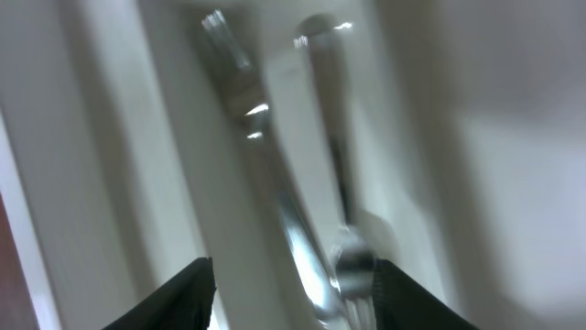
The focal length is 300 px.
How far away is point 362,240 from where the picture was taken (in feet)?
0.564

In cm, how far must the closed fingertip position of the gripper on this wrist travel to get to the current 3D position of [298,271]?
9.2

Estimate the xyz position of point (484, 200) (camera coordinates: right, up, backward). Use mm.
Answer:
(101, -19, -153)

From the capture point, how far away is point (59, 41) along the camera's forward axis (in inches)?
8.05

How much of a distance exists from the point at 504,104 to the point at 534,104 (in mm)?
13

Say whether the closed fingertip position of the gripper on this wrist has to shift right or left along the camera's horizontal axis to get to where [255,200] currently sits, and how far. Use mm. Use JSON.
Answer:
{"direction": "left", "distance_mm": 22}

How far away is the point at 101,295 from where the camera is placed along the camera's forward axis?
0.194 meters

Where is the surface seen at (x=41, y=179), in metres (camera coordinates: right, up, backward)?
(-0.153, -0.009, -0.181)

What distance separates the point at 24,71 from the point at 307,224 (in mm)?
202

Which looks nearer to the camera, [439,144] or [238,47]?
[439,144]

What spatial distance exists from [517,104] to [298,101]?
0.114 metres

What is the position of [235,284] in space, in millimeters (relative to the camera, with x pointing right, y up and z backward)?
(-32, -71, -174)

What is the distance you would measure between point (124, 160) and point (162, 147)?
0.107ft

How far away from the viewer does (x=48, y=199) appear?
0.597 feet

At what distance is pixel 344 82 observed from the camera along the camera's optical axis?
0.167m

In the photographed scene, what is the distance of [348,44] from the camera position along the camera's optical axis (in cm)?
16.3

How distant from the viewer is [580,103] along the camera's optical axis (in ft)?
0.465

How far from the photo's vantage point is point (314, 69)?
6.78 inches

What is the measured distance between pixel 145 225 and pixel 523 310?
0.230 metres

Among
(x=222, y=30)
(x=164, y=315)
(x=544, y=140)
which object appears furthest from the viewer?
(x=222, y=30)

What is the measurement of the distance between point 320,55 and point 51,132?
0.588ft

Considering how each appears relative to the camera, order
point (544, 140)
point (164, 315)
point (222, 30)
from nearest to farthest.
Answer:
point (164, 315) → point (544, 140) → point (222, 30)

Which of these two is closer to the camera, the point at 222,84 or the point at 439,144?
the point at 439,144

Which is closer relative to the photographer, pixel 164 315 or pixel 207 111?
pixel 164 315

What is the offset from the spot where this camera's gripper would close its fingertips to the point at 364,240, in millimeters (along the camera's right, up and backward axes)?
(43, -9, -77)

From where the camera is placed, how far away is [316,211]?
177mm

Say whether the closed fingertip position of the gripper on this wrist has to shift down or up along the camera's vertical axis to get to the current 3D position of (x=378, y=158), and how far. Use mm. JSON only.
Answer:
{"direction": "up", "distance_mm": 38}
